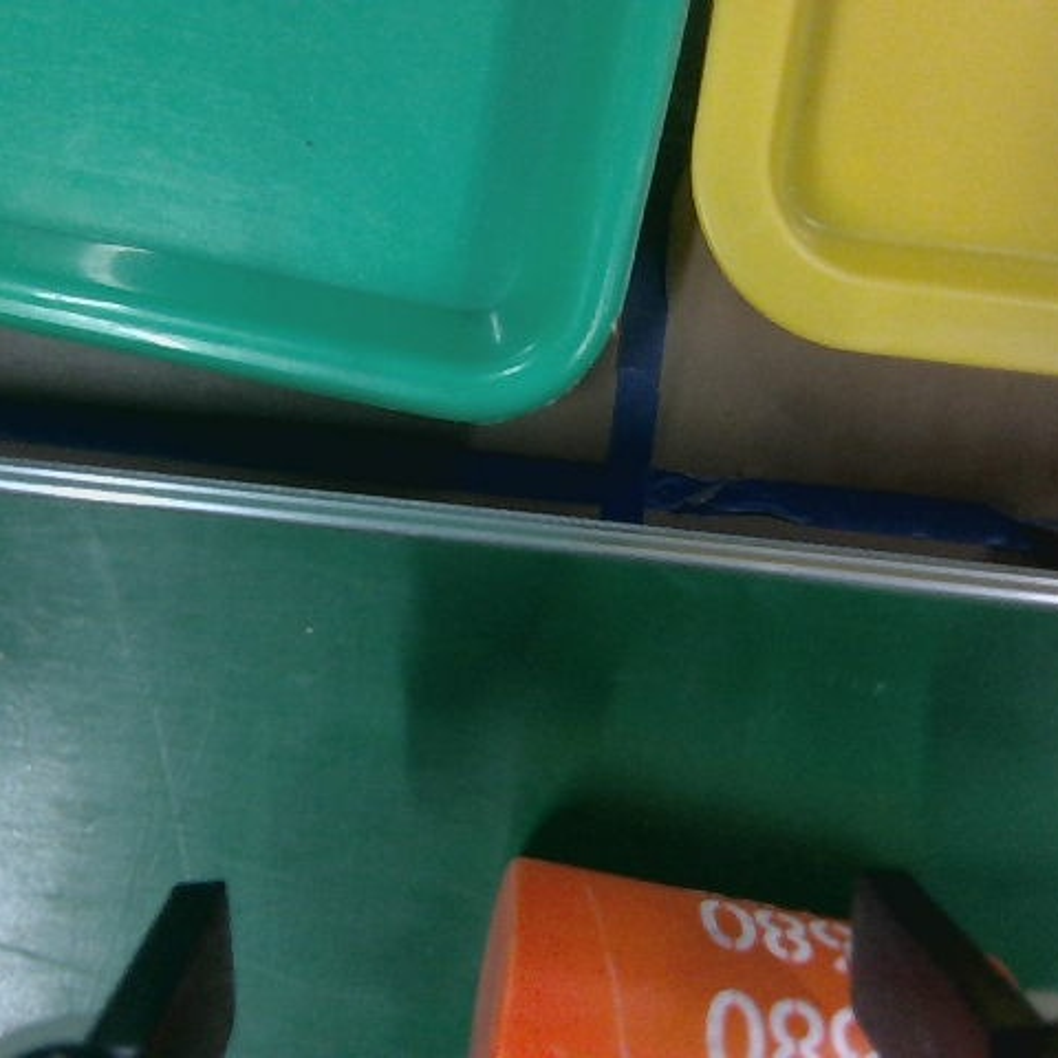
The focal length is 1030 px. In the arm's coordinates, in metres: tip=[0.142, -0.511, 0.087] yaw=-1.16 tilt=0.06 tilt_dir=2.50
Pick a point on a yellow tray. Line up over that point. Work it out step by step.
Yellow tray: pixel (926, 177)
Spot straight below the gripper: (533, 891)
Error right in the picture: about 0.086 m
Error up in the picture: about 0.121 m
Picture right, in the arm's axes = (cos(yaw), sin(yaw)) = (cos(-1.16), sin(-1.16)) = (0.399, -0.917)
Picture up, in the arm's axes = (-sin(yaw), cos(yaw)) = (0.917, 0.399)
Move = error right * picture right + error up * picture up = 0.086 * (0.399, -0.917) + 0.121 * (0.917, 0.399) = (0.145, -0.031) m
Goal = tip + move = (0.142, -0.511) + (0.145, -0.031) = (0.287, -0.542) m
Distance to move = sqrt(0.145^2 + (-0.031)^2) = 0.148 m
Lined up to begin with (within 0.02 m)? 0.148 >= 0.02, so no
